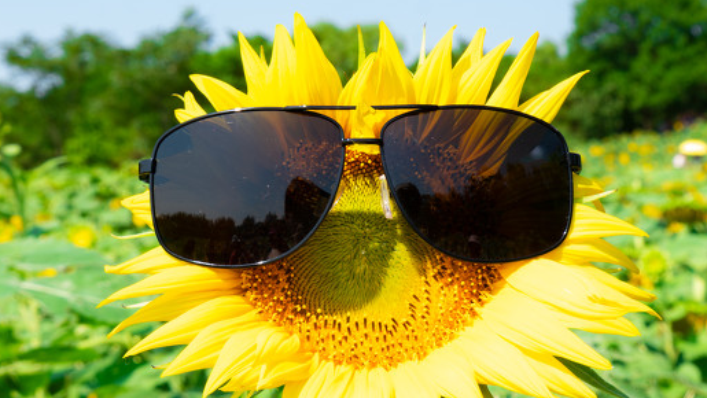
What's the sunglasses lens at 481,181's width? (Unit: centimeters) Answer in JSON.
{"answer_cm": 6.8}

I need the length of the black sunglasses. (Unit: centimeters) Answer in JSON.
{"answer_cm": 14.0}

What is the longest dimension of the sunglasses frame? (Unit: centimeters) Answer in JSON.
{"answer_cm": 14.9}

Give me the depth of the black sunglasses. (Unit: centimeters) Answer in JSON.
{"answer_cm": 33.7}

